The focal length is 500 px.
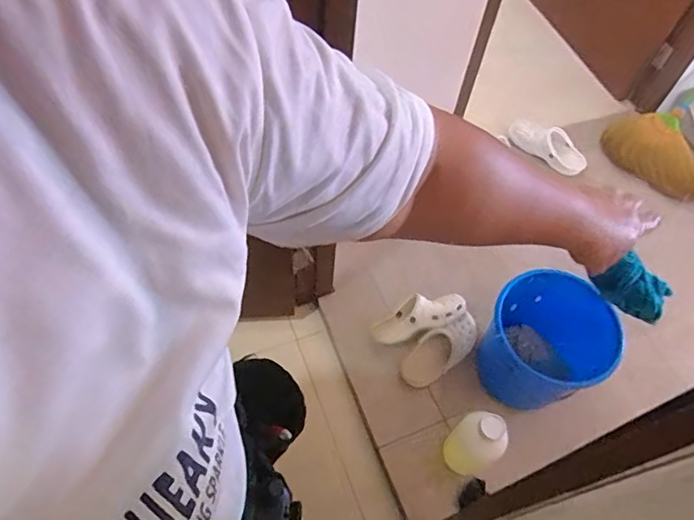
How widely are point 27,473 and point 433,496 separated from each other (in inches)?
44.23

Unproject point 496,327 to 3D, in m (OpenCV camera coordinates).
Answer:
(0.342, 0.156, 1.157)

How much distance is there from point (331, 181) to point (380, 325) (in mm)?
1075

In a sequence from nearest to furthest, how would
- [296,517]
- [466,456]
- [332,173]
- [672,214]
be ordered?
[332,173]
[296,517]
[466,456]
[672,214]

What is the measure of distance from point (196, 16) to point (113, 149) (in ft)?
0.181

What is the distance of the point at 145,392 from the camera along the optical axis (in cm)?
19.8

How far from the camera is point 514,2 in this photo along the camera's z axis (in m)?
2.478

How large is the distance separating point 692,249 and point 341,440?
1268 millimetres

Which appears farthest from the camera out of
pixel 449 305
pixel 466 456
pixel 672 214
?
pixel 672 214

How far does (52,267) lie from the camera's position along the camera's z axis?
0.518 ft

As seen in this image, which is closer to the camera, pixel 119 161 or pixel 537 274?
pixel 119 161

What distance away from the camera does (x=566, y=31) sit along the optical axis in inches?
94.00

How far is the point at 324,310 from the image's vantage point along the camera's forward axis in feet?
4.443

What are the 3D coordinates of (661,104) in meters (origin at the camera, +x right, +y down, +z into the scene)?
(1.325, -0.657, 2.131)

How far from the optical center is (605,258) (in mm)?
450

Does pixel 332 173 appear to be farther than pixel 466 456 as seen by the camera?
No

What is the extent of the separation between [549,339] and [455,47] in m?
0.760

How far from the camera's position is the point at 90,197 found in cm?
16.8

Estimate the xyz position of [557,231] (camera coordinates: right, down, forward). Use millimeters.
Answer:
(176, -24, 424)

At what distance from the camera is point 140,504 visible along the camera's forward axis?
0.187 metres

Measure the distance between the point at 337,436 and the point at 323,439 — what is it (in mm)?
35

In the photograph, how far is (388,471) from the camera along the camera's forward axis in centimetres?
117.9

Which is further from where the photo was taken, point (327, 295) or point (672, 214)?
point (672, 214)
